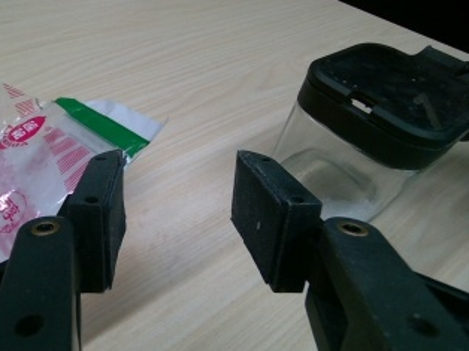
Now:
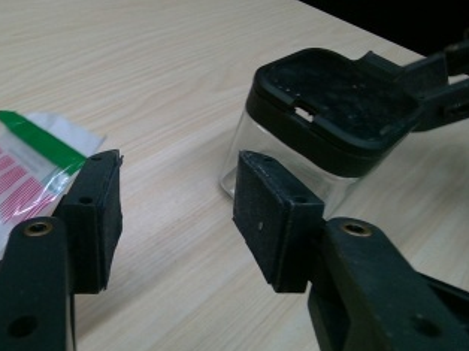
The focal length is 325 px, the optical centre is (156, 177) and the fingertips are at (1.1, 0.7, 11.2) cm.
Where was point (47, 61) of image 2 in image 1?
[96, 57]
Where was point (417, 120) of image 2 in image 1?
out of view
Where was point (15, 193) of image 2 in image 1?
[79, 170]
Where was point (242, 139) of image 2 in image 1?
[291, 133]
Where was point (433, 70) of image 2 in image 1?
out of view
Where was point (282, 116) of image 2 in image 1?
[337, 107]
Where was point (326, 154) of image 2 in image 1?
[384, 146]
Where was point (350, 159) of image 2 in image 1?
[410, 150]
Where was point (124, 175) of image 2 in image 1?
[171, 166]
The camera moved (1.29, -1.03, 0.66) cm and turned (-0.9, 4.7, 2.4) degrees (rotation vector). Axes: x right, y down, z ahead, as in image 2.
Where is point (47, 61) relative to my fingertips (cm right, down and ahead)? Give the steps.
Match in image 1: (96, 57)
Lens distortion: small, but the parallax is too slight for a reliable depth
Depth ≈ 31.0 cm
Right of the camera ≈ -10.6 cm
Down from the camera ≈ -11.1 cm
Offset = (right, down, depth) - fingertips = (-10.6, -11.1, 31.0) - (1.1, 0.7, 11.2) = (-11.7, -11.8, 19.8) cm
Between the fingers? no
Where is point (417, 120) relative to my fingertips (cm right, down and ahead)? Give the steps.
Match in image 1: out of view, so can't triangulate
Depth ≈ 15.4 cm
Right of the camera = (x - centre x) * depth / focal length = (417 - 156) * 15.4 / 325 = 12.4 cm
Down from the camera = (y - centre y) * depth / focal length = (120 - 177) * 15.4 / 325 = -2.7 cm
Offset = (right, down, depth) - fingertips = (12.4, -2.7, 15.4) - (1.1, 0.7, 11.2) = (11.3, -3.4, 4.2) cm
Between the fingers? no
